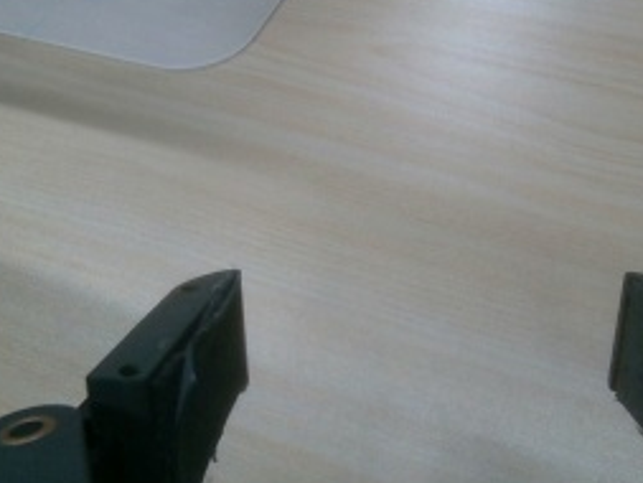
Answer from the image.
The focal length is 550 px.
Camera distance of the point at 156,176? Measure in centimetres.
about 19.6 centimetres
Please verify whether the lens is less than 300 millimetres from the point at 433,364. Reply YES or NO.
YES
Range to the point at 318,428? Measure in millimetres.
about 140 millimetres
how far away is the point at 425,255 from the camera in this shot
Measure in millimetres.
about 164 millimetres
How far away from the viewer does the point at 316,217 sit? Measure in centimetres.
about 17.8 centimetres
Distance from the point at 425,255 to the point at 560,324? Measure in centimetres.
about 4.3 centimetres
